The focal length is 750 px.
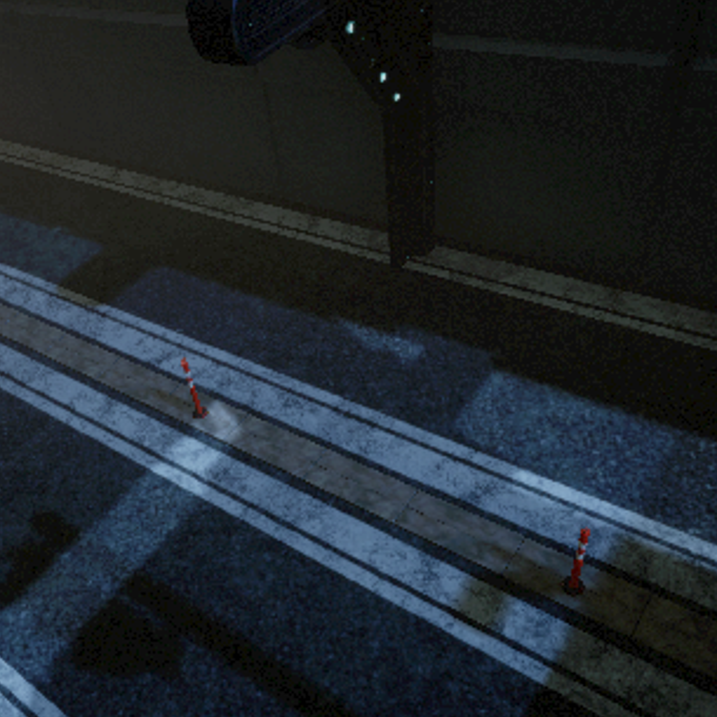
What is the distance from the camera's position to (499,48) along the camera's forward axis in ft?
32.4

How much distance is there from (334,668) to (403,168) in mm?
6877

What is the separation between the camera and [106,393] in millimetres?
10401

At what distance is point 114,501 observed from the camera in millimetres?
8873

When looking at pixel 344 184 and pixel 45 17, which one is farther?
pixel 45 17

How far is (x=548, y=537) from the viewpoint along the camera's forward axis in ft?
27.0

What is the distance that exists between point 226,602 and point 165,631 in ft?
2.32

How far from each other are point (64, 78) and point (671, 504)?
1337 centimetres

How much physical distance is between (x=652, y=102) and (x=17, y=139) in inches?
551

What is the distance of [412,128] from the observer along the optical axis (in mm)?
10780

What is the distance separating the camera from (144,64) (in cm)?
1325

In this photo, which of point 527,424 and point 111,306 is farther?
point 111,306

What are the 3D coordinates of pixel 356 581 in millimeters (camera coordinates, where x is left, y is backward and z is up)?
(62, -7881, -2368)

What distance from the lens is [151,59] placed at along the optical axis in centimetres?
1302

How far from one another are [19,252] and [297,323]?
19.9ft

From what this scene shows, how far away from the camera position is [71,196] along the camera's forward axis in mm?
14854

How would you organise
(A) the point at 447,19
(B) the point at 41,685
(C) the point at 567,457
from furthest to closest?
(A) the point at 447,19
(C) the point at 567,457
(B) the point at 41,685

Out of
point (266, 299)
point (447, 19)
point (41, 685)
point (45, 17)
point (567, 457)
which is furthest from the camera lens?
point (45, 17)

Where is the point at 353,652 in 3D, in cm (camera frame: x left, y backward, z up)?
(8, -729, -290)

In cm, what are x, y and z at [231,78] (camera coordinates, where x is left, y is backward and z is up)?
(218, -1263, 460)

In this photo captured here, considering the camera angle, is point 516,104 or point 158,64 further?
point 158,64

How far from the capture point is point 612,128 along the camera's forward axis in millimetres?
9979

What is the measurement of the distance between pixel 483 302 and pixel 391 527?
13.3 ft
